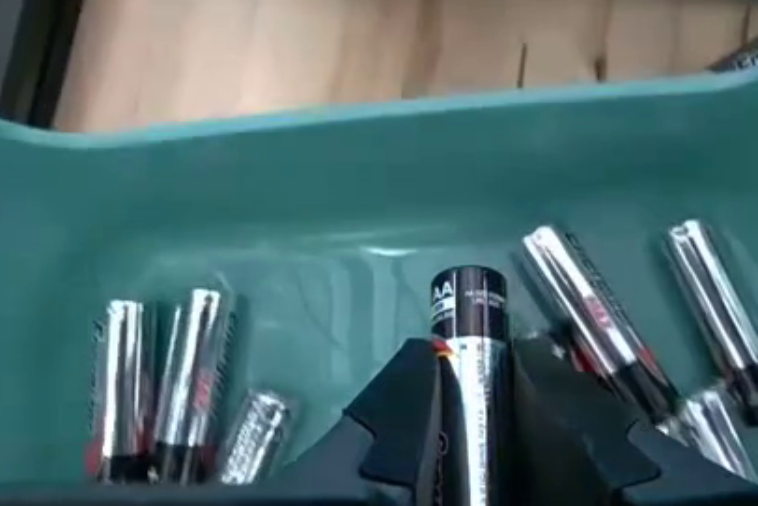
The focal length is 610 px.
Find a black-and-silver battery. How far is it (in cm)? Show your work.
Position in the image: (749, 359)
Opposite edges: (704, 336), (754, 311)
Size in pixels = √((754 - 704)² + (336 - 311)²) = 56 px
Physical size ≈ 1.3 cm
Distance = focal length × physical size / size in pixels = 610 × 1.3 / 56 = 14.2 cm
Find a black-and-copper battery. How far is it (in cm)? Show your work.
Position in the image: (189, 383)
Opposite edges: (162, 380), (222, 390)
Size in pixels = √((222 - 162)² + (390 - 380)²) = 61 px
Physical size ≈ 1.4 cm
Distance = focal length × physical size / size in pixels = 610 × 1.4 / 61 = 14.0 cm
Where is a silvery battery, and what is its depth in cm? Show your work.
Position in the image: (264, 419)
Opposite edges: (232, 430), (276, 451)
Size in pixels = √((276 - 232)² + (451 - 430)²) = 49 px
Physical size ≈ 1.1 cm
Distance = focal length × physical size / size in pixels = 610 × 1.1 / 49 = 13.7 cm
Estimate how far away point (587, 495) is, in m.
0.065
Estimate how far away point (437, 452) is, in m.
0.086
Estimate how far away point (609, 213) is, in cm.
14.7
